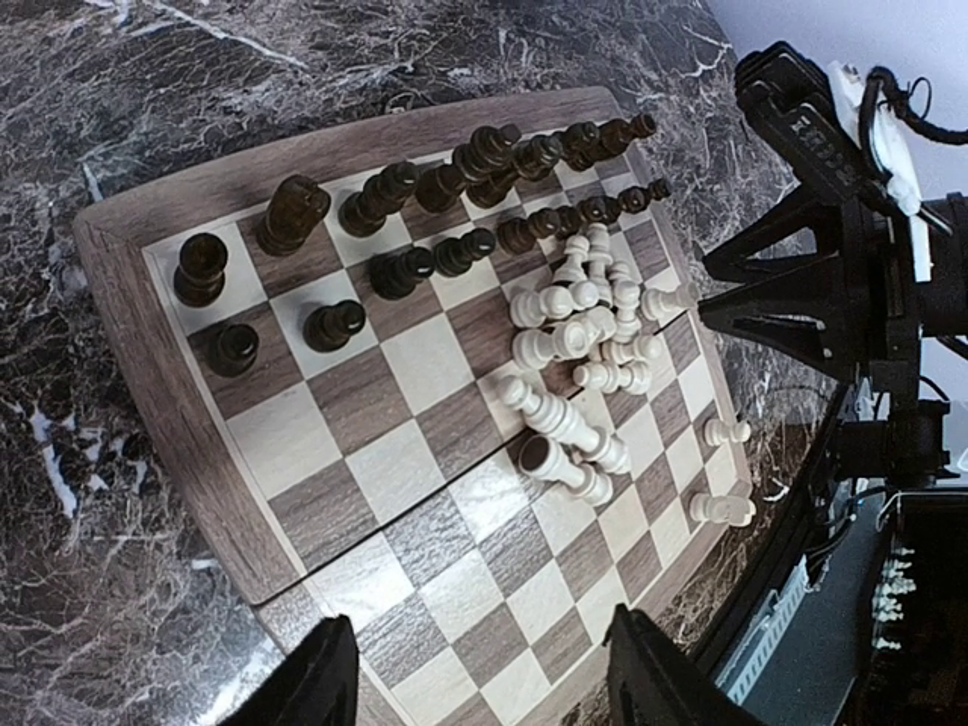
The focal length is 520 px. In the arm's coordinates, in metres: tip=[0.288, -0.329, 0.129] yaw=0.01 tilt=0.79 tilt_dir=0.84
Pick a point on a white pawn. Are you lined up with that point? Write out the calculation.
White pawn: at (717, 431)
Where the gripper would land if it went straight down: (335, 553)
Error right in the picture ≈ 0.232 m
Error up in the picture ≈ 0.038 m
Picture right, in the arm's axes = (cos(yaw), sin(yaw)) = (cos(0.01), sin(0.01)) = (1.000, 0.010)
Picture up, in the arm's axes = (-sin(yaw), cos(yaw)) = (-0.010, 1.000)
Move = error right × picture right + error up × picture up = 0.232 × (1.000, 0.010) + 0.038 × (-0.010, 1.000) = (0.232, 0.040) m
Target = tip + move = (0.288, -0.329) + (0.232, 0.040) = (0.520, -0.289) m
Length of the move = √(0.232² + 0.040²) = 0.235 m
Lined up (within 0.02 m)? 0.235 ≥ 0.02, so no
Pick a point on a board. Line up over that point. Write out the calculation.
Board: at (351, 483)
Where the gripper would land if it went straight down: (335, 553)
Error right in the picture ≈ 0.007 m
Error up in the picture ≈ 0.025 m
Picture right, in the arm's axes = (cos(yaw), sin(yaw)) = (cos(0.01), sin(0.01)) = (1.000, 0.010)
Picture up, in the arm's axes = (-sin(yaw), cos(yaw)) = (-0.010, 1.000)
Move = error right × picture right + error up × picture up = 0.007 × (1.000, 0.010) + 0.025 × (-0.010, 1.000) = (0.007, 0.025) m
Target = tip + move = (0.288, -0.329) + (0.007, 0.025) = (0.295, -0.304) m
Length of the move = √(0.007² + 0.025²) = 0.026 m
Lined up to begin with (within 0.02 m)? 0.026 ≥ 0.02, so no
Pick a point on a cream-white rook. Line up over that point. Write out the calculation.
Cream-white rook: at (542, 460)
Where the gripper would land if it went straight down: (335, 553)
Error right in the picture ≈ 0.079 m
Error up in the picture ≈ 0.030 m
Picture right, in the arm's axes = (cos(yaw), sin(yaw)) = (cos(0.01), sin(0.01)) = (1.000, 0.010)
Picture up, in the arm's axes = (-sin(yaw), cos(yaw)) = (-0.010, 1.000)
Move = error right × picture right + error up × picture up = 0.079 × (1.000, 0.010) + 0.030 × (-0.010, 1.000) = (0.079, 0.031) m
Target = tip + move = (0.288, -0.329) + (0.079, 0.031) = (0.367, -0.298) m
Length of the move = √(0.079² + 0.031²) = 0.085 m
Lined up to begin with (within 0.02 m)? 0.085 ≥ 0.02, so no
